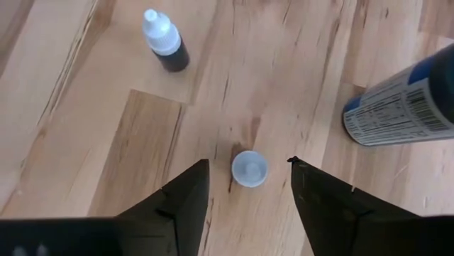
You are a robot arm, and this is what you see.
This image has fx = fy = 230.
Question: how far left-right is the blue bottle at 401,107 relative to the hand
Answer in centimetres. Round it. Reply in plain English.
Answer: Lining my fingers up with the blue bottle at 401,107 takes a sideways move of 6 centimetres to the right.

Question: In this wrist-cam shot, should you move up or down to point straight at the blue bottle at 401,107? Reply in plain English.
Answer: In the camera picture, the jaws need to travel toward the blue bottle at 401,107 by going up.

